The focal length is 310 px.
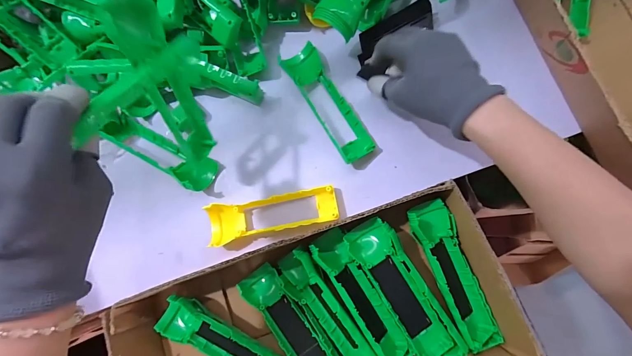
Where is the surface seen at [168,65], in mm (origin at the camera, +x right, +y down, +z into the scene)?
(-136, -104, 282)

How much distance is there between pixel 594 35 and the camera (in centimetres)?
36.5

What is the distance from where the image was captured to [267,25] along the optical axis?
400mm

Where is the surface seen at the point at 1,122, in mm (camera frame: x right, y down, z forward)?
(-176, -31, 171)

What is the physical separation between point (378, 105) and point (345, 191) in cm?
11.6

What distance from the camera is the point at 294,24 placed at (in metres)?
0.403

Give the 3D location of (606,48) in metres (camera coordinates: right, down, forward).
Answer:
(0.341, -0.152, 0.358)

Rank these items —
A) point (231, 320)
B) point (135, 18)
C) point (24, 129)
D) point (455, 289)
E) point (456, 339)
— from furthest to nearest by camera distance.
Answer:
point (231, 320) → point (455, 289) → point (456, 339) → point (135, 18) → point (24, 129)

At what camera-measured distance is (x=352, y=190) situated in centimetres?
37.9

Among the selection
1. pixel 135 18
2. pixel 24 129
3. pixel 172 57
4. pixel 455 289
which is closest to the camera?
pixel 24 129

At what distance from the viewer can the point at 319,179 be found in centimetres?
38.8

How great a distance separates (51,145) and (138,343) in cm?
30.3

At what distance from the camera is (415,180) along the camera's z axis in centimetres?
36.7

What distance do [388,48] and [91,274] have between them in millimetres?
469

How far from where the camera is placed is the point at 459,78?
10.90 inches

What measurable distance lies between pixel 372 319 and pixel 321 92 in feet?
0.948

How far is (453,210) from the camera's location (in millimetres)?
359

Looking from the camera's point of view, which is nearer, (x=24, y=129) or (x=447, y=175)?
(x=24, y=129)

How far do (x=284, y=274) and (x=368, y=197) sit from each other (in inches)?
5.64

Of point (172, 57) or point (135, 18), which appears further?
point (172, 57)

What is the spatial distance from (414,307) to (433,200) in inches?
4.95

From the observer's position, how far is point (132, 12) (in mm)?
245
